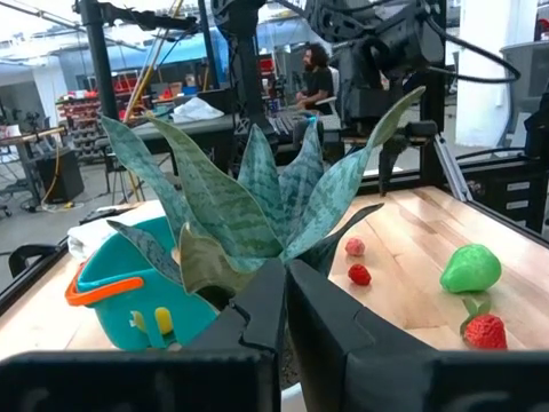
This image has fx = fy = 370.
Camera-wise, the surface at (36, 93) or the surface at (484, 261), which is closer? Answer: Depth-wise, of the surface at (36, 93) and the surface at (484, 261), the nearer is the surface at (484, 261).
Camera-wise, the surface at (523, 325) or the surface at (64, 18), which is closer? Answer: Depth-wise, of the surface at (523, 325) and the surface at (64, 18), the nearer is the surface at (523, 325).
Camera-wise, the surface at (21, 82) or the surface at (329, 323), which is closer? Answer: Depth-wise, of the surface at (21, 82) and the surface at (329, 323), the nearer is the surface at (329, 323).
Distance of the surface at (48, 200) from the lens, in metres? Answer: The camera sees the surface at (48, 200) at a depth of 3.85 m.
Checking: how far is the surface at (21, 82) from the surface at (523, 325), in metres? Answer: Straight-line distance, the surface at (21, 82) to the surface at (523, 325): 5.19 m.
